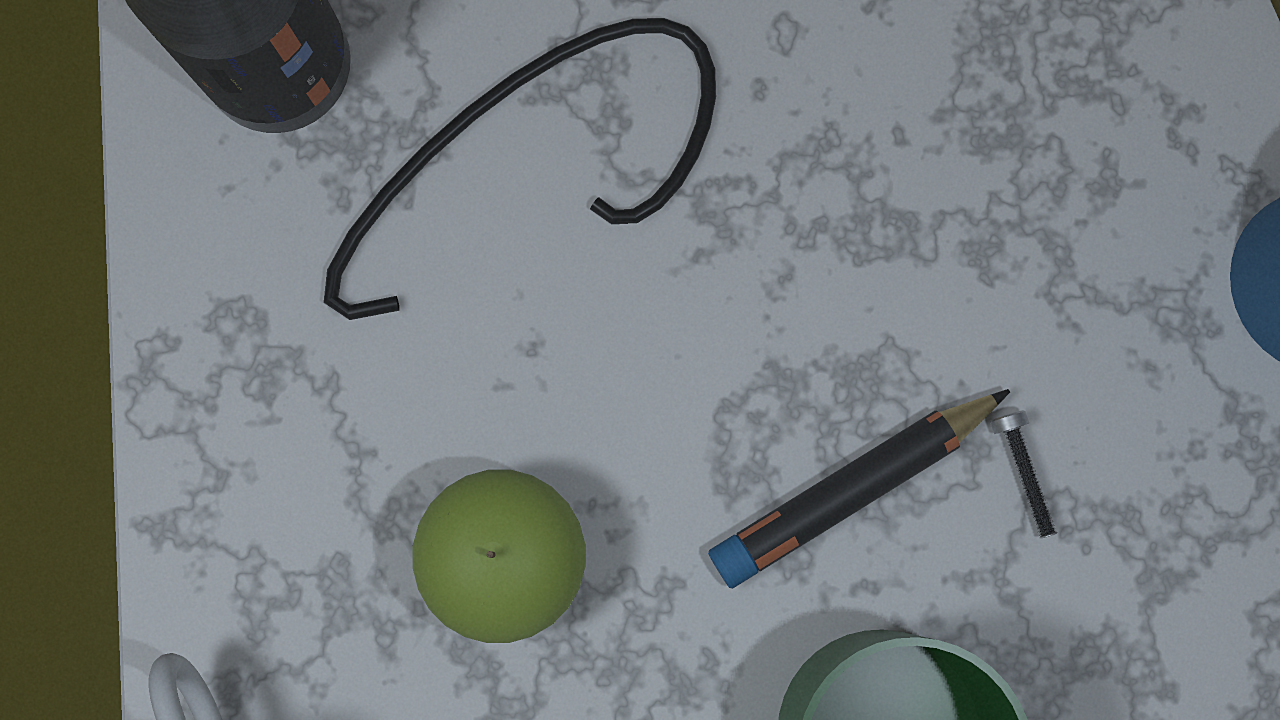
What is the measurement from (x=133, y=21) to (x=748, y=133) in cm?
27.4

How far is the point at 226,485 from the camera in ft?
2.137

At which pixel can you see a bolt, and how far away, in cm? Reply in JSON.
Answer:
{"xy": [1025, 468], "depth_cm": 64.3}

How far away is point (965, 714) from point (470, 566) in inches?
8.44

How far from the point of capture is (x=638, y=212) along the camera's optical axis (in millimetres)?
661

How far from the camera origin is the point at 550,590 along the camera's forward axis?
0.592 m

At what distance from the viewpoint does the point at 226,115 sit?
672 millimetres

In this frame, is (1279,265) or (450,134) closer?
(1279,265)

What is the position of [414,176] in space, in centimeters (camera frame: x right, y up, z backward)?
(-9.7, 7.9, -66.7)

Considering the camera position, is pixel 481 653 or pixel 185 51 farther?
pixel 481 653

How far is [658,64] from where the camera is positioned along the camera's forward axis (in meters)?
0.677

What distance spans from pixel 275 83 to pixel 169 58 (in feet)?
0.295

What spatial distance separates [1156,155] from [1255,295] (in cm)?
7.6

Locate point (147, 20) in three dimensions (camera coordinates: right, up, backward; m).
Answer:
(-0.177, 0.122, -0.558)

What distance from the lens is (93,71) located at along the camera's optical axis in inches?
58.46

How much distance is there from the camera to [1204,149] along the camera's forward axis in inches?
26.45

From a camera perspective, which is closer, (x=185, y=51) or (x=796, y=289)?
(x=185, y=51)

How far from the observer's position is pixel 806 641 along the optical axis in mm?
643
